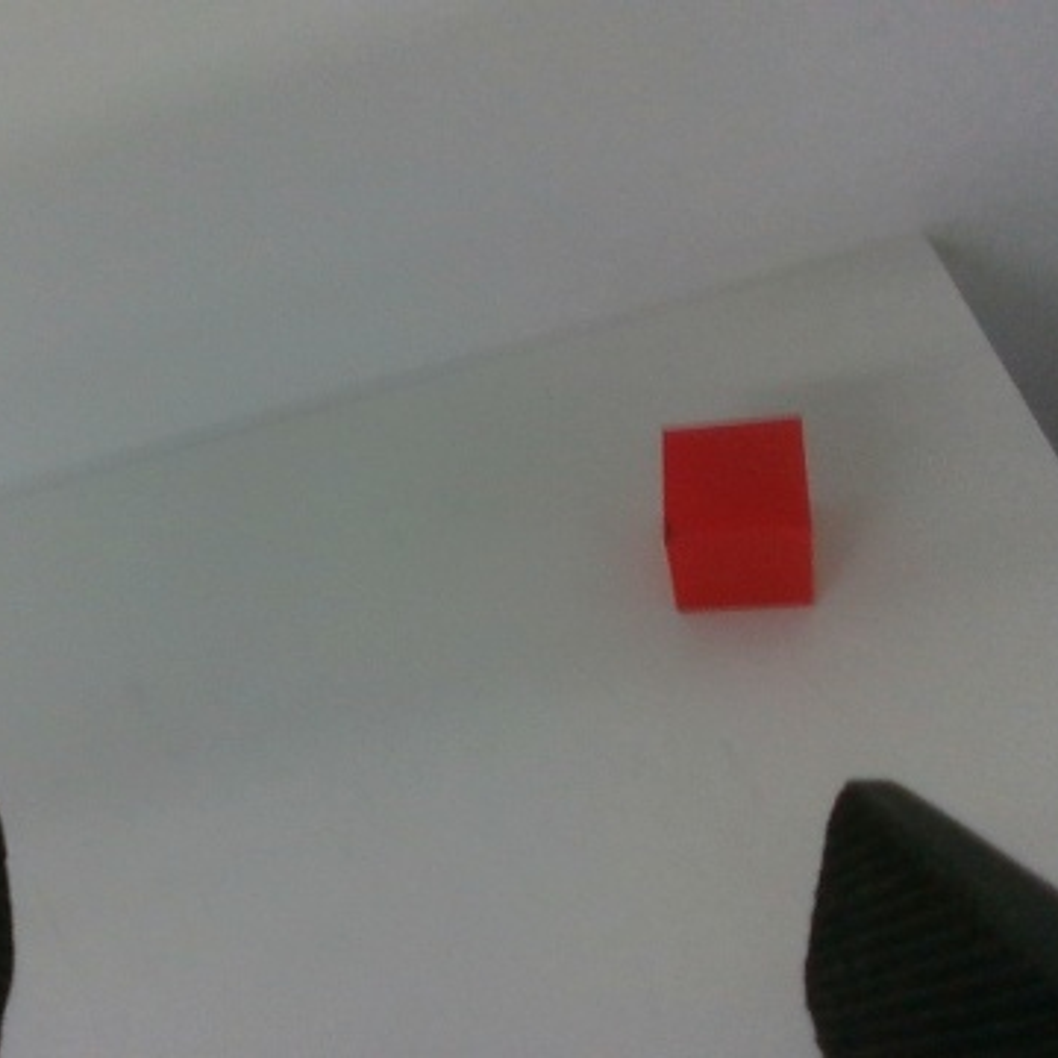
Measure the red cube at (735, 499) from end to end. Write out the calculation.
True size ≈ 6.9 cm
Opposite edges: (731, 424), (742, 606)
Apparent size = √((742 - 731)² + (606 - 424)²) = 182 px
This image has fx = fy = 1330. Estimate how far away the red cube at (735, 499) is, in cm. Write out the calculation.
Distance = focal length × true size / apparent size = 1330 × 6.9 / 182 = 50.4 cm
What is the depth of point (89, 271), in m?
0.564
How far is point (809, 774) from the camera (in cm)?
46.7
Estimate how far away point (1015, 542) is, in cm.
50.3
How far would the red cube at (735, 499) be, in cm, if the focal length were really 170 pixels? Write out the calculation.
Distance = focal length × true size / apparent size = 170 × 6.9 / 182 = 6.4 cm
